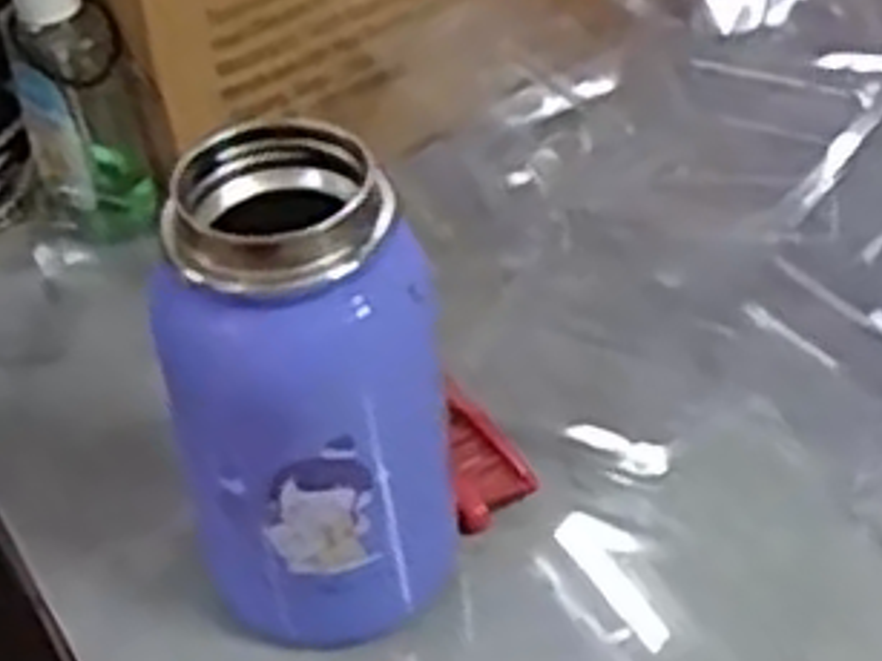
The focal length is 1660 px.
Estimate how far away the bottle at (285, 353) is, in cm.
46.0
